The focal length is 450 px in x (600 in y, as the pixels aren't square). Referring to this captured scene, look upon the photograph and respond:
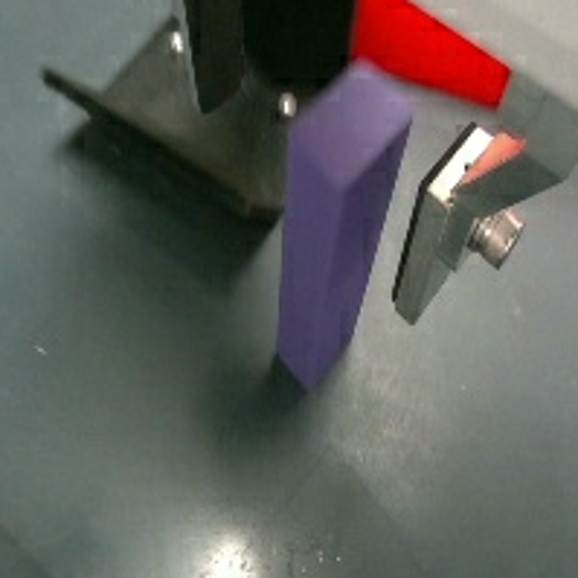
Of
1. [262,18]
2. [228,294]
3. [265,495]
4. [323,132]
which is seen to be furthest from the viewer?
[262,18]

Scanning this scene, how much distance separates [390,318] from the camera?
0.690ft

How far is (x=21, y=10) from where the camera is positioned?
0.29 metres

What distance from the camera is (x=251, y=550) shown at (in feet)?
0.56

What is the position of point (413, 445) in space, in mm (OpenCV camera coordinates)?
(51, 48, 187)

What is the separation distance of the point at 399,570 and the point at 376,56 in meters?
0.21

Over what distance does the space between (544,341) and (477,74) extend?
12.2cm

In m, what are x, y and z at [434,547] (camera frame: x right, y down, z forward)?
(0.055, 0.073, 0.173)

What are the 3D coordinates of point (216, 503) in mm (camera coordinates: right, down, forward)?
(-28, 61, 175)

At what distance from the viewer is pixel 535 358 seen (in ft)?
0.67

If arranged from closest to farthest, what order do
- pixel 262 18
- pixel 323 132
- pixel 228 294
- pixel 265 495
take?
pixel 323 132, pixel 265 495, pixel 228 294, pixel 262 18

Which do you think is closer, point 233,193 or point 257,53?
point 233,193

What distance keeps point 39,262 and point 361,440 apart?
0.16 metres

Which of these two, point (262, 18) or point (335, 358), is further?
point (262, 18)

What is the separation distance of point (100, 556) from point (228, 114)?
17.0cm

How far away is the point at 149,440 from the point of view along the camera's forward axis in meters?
0.18

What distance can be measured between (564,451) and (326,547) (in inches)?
4.10

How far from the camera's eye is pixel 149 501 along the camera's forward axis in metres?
0.17

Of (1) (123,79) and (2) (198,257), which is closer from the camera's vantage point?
(2) (198,257)

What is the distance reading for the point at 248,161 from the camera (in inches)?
9.24

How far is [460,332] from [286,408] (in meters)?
0.09

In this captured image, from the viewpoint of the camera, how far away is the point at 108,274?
21.2 cm

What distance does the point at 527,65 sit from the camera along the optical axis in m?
0.07
